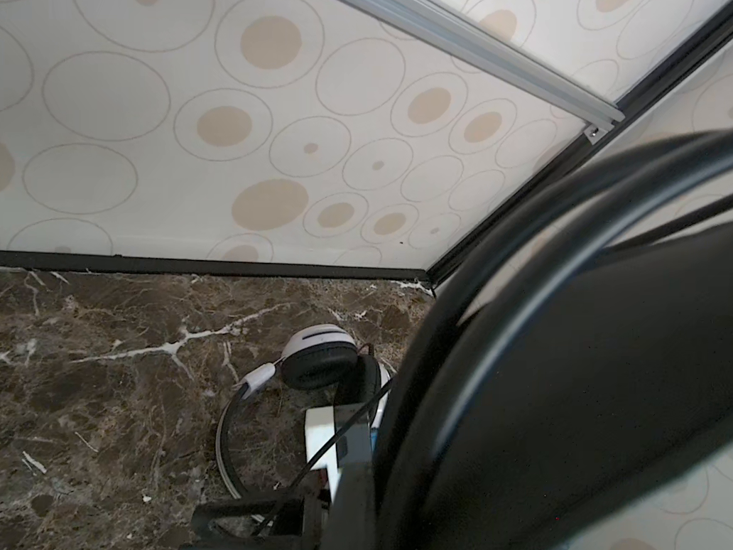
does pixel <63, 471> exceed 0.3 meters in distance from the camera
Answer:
yes
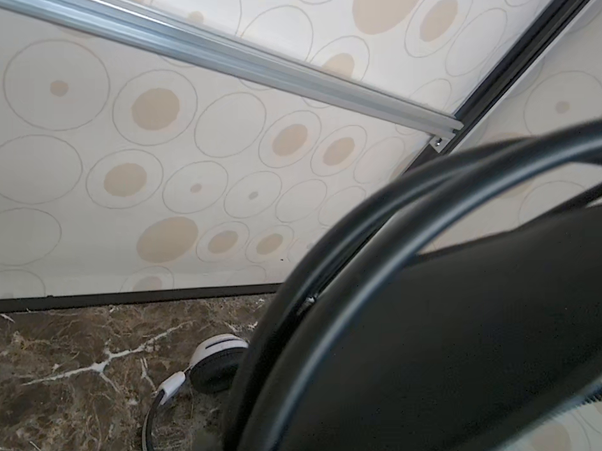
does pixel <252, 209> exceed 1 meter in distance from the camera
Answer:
no
